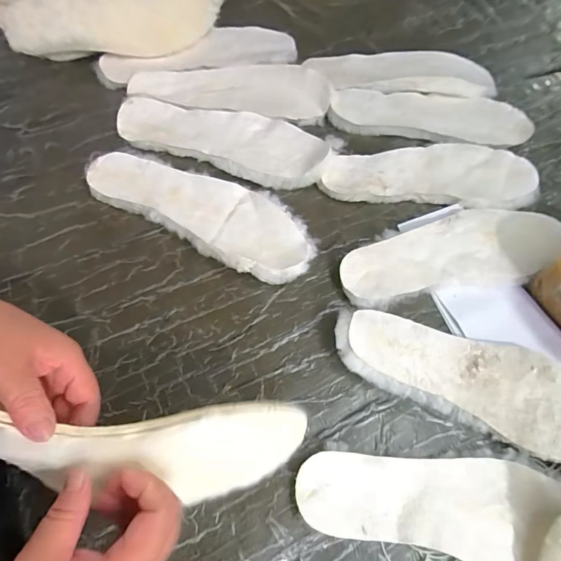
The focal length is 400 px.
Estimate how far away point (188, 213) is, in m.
0.452
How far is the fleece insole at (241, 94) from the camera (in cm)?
54.5
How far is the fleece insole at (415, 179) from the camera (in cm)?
49.7
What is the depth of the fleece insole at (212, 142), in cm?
50.7
